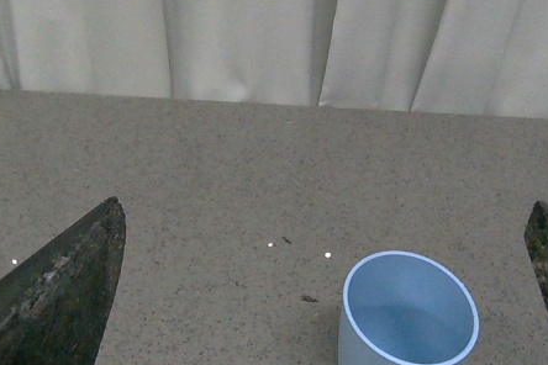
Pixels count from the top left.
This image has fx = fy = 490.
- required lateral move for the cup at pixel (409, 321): right
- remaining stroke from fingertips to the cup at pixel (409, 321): 14.7 cm
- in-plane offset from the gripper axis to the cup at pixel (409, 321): right by 8.2 cm and down by 22.0 cm
